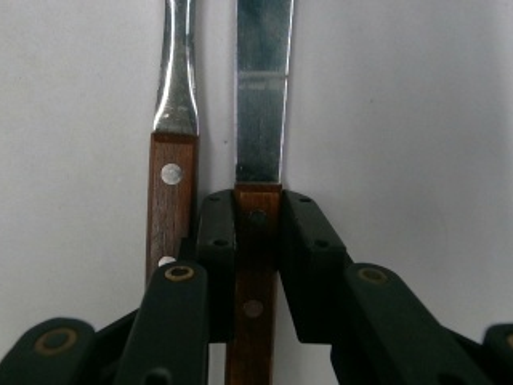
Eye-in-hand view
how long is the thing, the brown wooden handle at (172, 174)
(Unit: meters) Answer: 0.033m
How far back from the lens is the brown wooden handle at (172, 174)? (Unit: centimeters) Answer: 9.4cm
